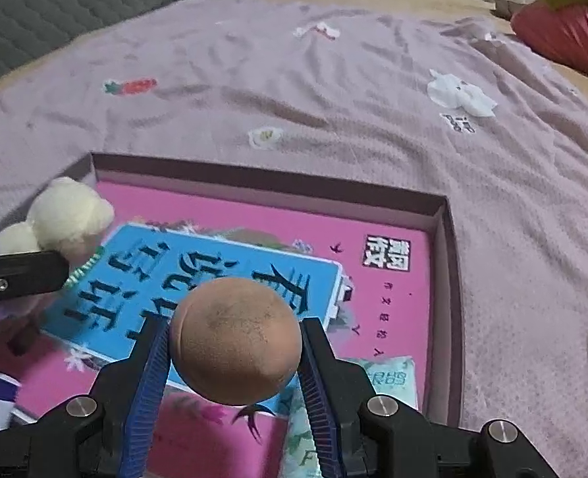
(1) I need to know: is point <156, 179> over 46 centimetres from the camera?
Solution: no
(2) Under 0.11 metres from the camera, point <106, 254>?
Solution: no
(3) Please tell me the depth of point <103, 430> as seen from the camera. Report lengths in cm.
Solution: 6.7 centimetres
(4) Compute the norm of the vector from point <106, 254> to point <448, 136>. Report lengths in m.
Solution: 0.326 metres
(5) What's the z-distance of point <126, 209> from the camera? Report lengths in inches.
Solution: 12.0 inches
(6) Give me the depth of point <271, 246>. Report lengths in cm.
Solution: 27.4 centimetres
